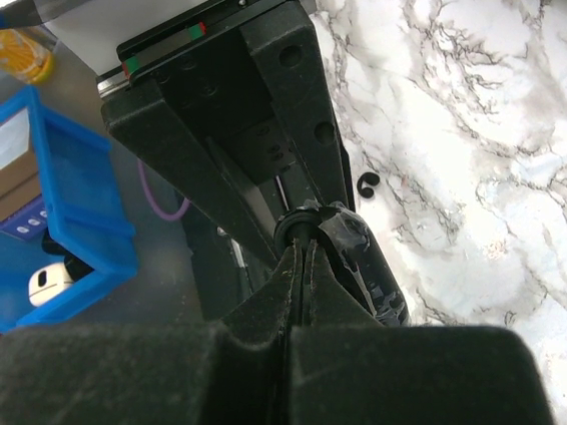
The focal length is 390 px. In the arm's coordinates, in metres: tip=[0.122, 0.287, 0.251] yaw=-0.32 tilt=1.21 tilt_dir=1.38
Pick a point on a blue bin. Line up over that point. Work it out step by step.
Blue bin: pixel (87, 222)
Spot straight below the gripper: (398, 300)
Offset right in the picture ≈ -0.307 m
Offset up in the picture ≈ 0.084 m
Picture right, in the arm's axes = (cos(yaw), sin(yaw)) = (cos(-0.32), sin(-0.32)) = (0.949, -0.315)
Picture up, in the arm's axes = (-sin(yaw), cos(yaw)) = (0.315, 0.949)
Move = offset right · picture right + offset up · picture up = -0.307 · (0.949, -0.315) + 0.084 · (0.315, 0.949) = (-0.265, 0.176) m
Goal = tip + move = (0.122, 0.287) + (-0.265, 0.176) = (-0.143, 0.463) m
Distance to move = √((-0.265)² + 0.176²) = 0.318 m
Lined up already (within 0.02 m)? 0.318 ≥ 0.02, so no
